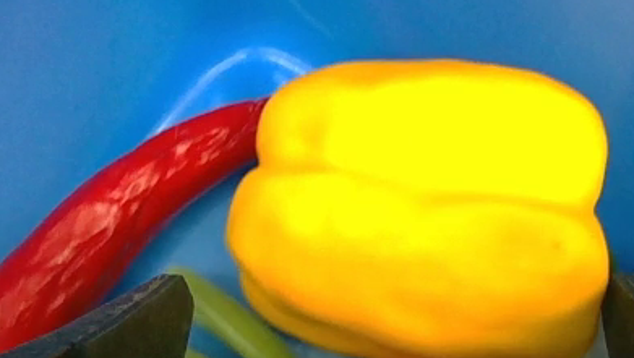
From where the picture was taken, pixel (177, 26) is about 18.8 centimetres away.
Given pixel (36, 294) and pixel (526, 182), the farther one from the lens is pixel (36, 294).
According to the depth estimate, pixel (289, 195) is 14.5 centimetres from the camera.
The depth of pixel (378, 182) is 14.2 centimetres.
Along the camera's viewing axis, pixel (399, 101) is 14.8 centimetres out.
